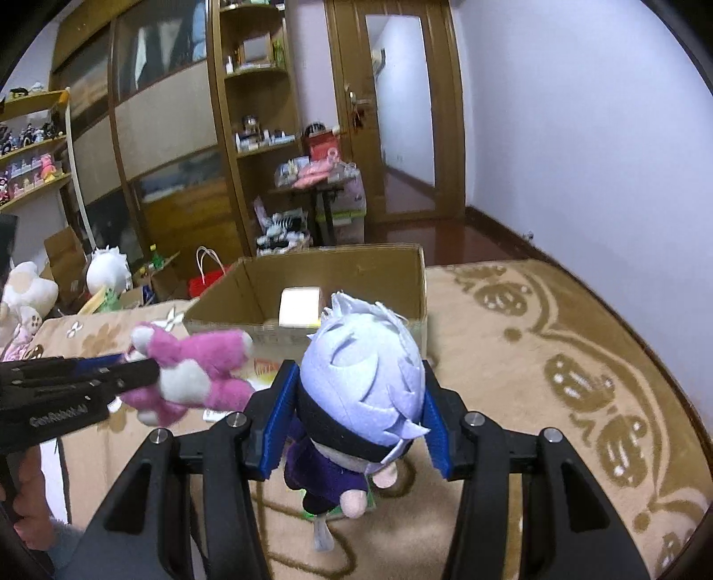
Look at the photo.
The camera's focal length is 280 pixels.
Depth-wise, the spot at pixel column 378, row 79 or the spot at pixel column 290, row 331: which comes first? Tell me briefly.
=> Should be the spot at pixel column 290, row 331.
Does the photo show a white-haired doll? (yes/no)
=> Yes
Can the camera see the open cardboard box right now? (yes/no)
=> Yes
